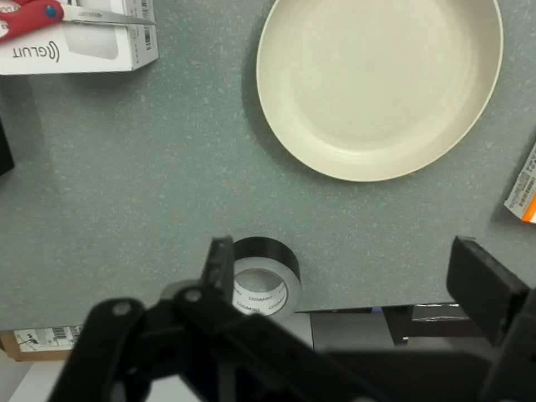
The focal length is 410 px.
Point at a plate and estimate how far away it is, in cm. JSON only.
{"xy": [376, 83], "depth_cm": 46.3}
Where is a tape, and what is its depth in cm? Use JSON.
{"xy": [269, 250], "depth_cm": 53.8}
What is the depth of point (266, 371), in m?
0.082
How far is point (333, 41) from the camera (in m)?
0.446
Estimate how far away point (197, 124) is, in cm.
49.8
